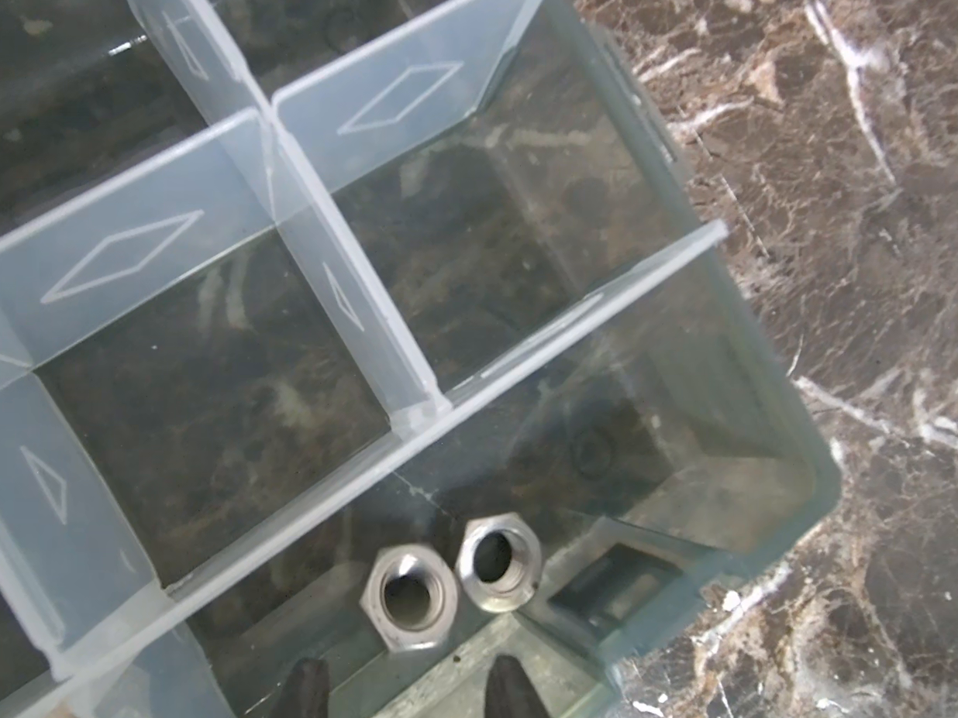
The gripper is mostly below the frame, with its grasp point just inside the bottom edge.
With respect to the gripper tips, the lateral displacement of the silver nut @ <408, 601> is 0.2 cm right.
To be level with the silver nut @ <408, 601>, the gripper must still advance 4.0 cm.
